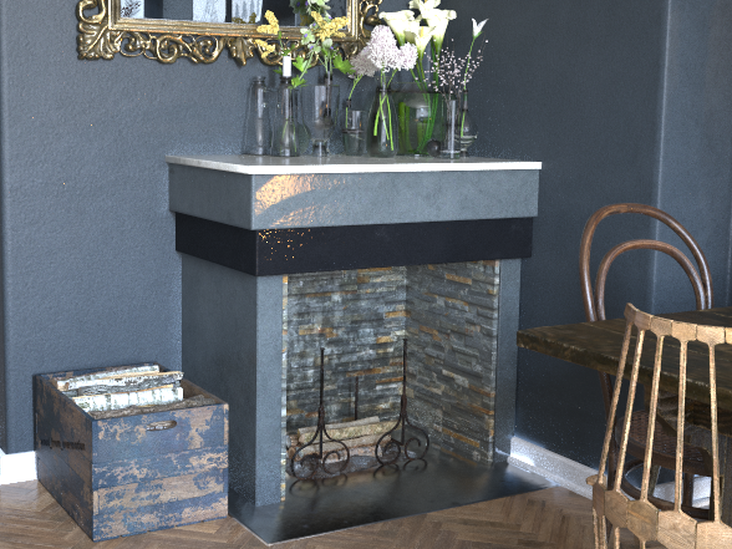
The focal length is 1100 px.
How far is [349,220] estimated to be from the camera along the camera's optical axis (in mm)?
3101

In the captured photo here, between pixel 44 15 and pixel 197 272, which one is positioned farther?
pixel 197 272

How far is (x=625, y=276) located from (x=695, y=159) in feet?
1.23

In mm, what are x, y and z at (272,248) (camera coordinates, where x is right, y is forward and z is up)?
(-257, 3006, 72)

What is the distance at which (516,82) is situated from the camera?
3.50m

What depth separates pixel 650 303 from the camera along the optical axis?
3.08 meters

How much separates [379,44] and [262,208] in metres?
0.69

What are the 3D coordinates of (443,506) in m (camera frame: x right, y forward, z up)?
(0.22, 3.18, -0.66)

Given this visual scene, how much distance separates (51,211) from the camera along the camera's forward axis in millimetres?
3261

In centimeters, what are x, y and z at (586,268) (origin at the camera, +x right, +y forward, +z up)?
(48, 244, 1)

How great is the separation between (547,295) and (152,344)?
1.25 metres

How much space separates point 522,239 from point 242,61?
3.42 ft

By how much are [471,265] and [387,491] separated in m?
0.78

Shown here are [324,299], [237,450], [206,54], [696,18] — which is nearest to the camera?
[696,18]

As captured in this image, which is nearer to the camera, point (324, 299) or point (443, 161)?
point (443, 161)

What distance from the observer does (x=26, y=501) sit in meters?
3.14

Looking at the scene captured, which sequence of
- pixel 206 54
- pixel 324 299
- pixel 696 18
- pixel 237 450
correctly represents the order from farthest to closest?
pixel 324 299 → pixel 206 54 → pixel 237 450 → pixel 696 18

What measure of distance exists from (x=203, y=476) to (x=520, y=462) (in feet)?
3.57

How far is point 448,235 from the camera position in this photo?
3311mm

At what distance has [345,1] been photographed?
366 cm

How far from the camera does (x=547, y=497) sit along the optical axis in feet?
10.8

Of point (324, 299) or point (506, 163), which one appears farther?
point (324, 299)

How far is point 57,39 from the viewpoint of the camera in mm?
3199
